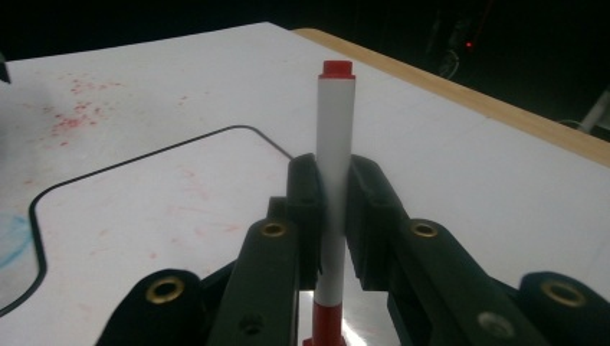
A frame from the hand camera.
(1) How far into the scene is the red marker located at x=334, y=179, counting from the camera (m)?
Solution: 0.094 m
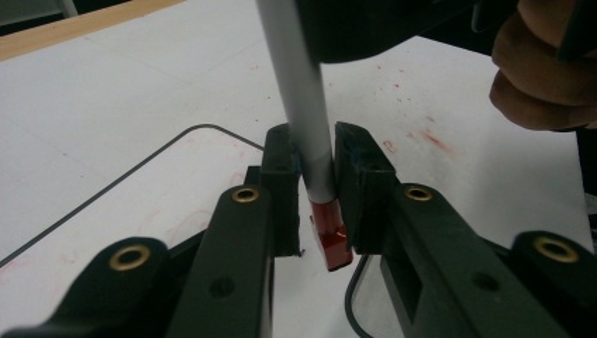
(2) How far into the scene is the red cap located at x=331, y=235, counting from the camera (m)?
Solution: 0.104 m
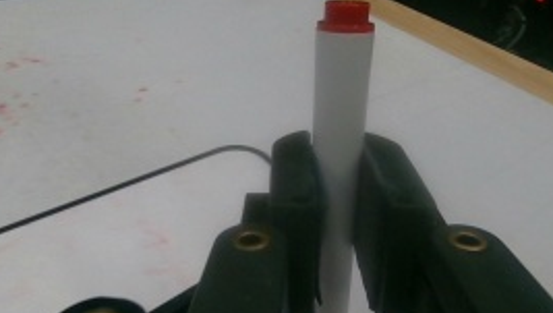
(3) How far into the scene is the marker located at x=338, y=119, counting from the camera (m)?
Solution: 0.089 m
